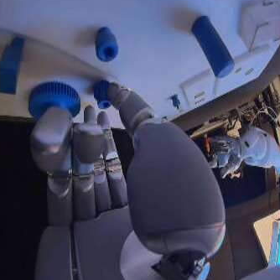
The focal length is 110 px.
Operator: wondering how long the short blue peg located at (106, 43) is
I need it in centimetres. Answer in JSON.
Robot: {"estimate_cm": 1.8}
